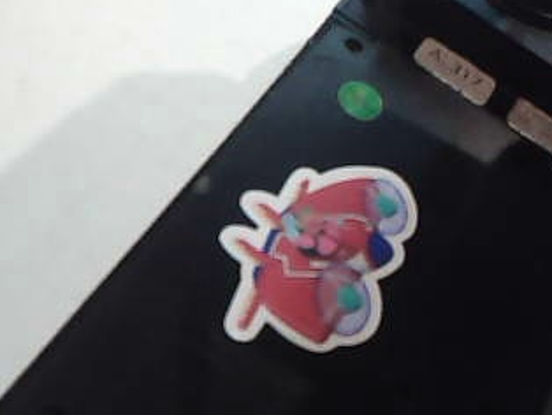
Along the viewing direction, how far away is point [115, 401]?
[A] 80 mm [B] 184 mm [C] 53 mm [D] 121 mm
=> D
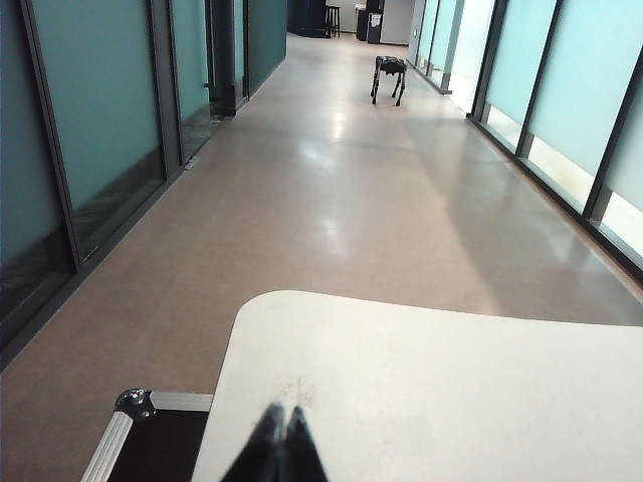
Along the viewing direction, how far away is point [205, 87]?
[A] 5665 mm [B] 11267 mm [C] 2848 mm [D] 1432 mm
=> C
